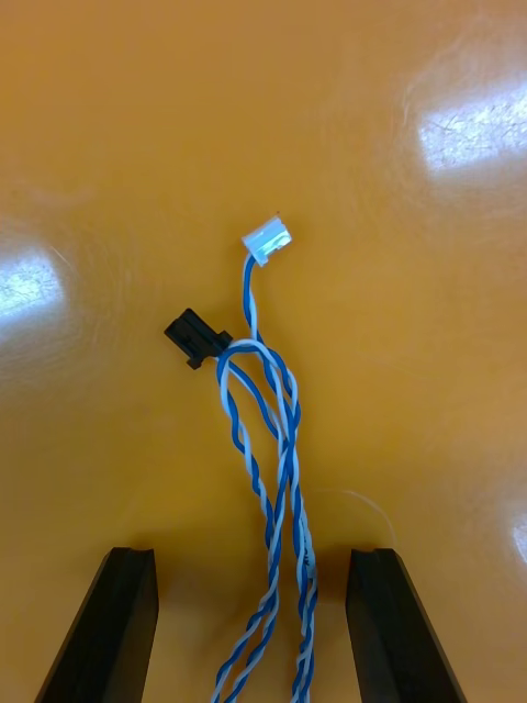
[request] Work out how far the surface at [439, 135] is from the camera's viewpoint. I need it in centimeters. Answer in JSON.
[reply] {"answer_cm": 8.2}
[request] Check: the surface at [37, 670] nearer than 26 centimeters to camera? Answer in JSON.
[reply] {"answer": true}
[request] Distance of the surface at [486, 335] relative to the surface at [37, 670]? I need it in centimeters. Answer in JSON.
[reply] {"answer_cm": 13.8}
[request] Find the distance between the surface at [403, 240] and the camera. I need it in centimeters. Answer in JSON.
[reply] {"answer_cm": 8.6}
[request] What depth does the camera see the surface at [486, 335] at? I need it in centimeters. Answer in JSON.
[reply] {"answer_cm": 9.0}
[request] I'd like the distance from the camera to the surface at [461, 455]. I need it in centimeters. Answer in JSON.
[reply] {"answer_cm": 9.5}
